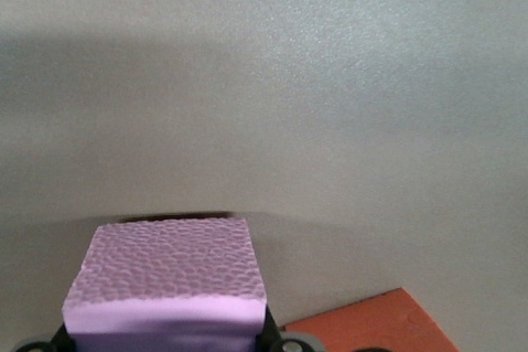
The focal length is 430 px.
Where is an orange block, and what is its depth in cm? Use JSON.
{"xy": [389, 320], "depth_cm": 18.4}
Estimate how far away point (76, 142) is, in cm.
17.5
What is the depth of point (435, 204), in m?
0.190
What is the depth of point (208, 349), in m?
0.120
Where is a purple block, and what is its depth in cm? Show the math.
Position in the image: (163, 309)
Opposite edges: (63, 316), (264, 316)
Size in the image = 264 − 63 = 201 px
Physical size ≈ 5.6 cm
Depth = focal length × physical size ÷ size in the image = 430 × 5.6 ÷ 201 = 12.0 cm
